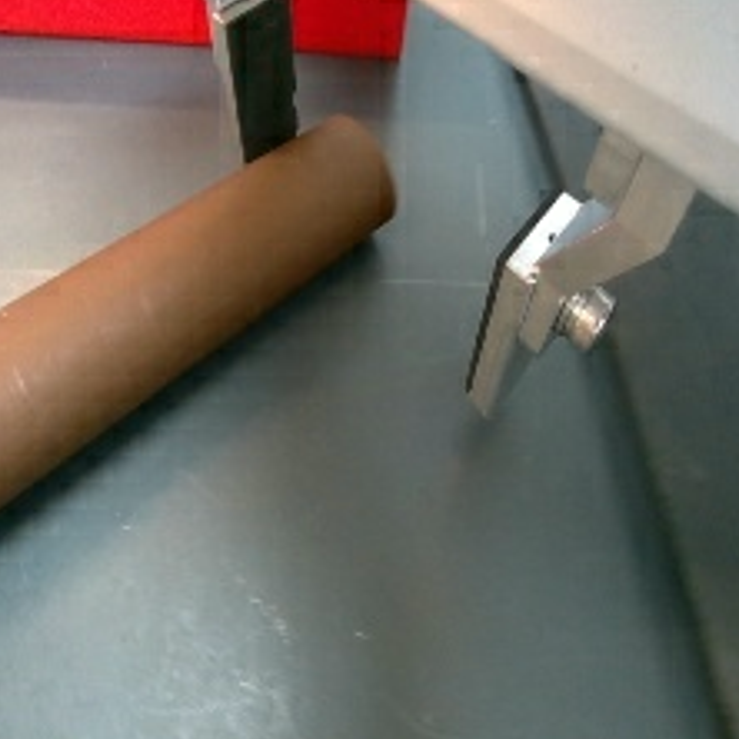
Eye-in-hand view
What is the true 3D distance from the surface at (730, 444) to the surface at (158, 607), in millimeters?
Measured in 3D, the distance from the surface at (730, 444) to the surface at (158, 607) is 128 mm.
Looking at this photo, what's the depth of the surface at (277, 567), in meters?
Along the camera's viewing axis, the surface at (277, 567) is 0.12 m out.
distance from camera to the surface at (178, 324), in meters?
The distance from the camera to the surface at (178, 324) is 0.12 m.
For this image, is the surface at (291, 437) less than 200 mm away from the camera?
yes
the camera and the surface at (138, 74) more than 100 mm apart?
yes
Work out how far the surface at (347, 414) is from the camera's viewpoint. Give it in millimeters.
From where the picture was taken, the surface at (347, 414) is about 136 mm away.
